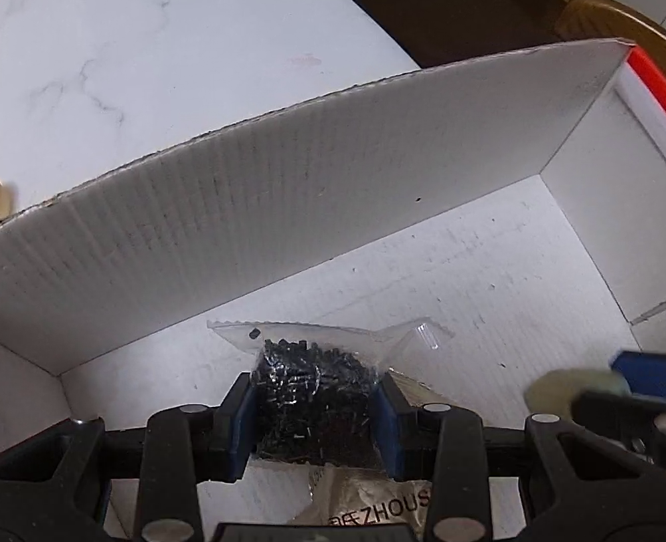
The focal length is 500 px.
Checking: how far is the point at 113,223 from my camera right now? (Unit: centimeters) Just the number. 13.0
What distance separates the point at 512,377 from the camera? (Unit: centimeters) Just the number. 22.2
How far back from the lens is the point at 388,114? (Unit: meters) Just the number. 0.152
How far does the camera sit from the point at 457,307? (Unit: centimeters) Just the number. 23.2
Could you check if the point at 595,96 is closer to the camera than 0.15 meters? No.
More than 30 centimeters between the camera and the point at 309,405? No.
